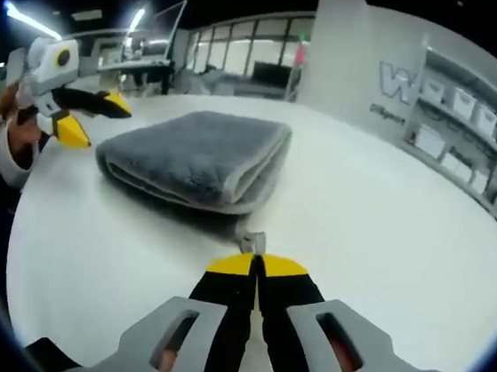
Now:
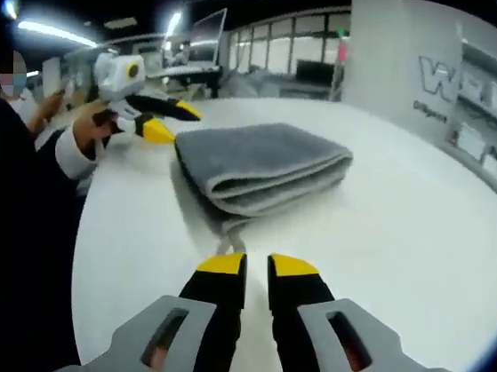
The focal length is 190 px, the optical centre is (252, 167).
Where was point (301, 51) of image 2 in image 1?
[260, 54]
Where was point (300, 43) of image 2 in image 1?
[260, 46]
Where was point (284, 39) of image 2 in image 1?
[243, 41]
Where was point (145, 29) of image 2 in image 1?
[109, 23]
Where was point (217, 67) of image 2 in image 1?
[168, 61]
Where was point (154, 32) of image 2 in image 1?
[117, 27]
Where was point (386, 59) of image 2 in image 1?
[345, 63]
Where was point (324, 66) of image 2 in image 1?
[281, 68]
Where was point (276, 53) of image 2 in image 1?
[234, 54]
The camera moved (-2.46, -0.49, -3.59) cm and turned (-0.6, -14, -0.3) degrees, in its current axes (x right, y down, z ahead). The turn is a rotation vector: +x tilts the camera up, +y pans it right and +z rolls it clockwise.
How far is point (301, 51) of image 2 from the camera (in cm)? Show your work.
Match in image 1: (260, 54)
Lens distortion: too large to triangulate
Estimated depth ≈ 360.4 cm
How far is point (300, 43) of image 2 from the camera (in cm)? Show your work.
Match in image 1: (260, 46)
Lens distortion: too large to triangulate
Estimated depth ≈ 353.4 cm
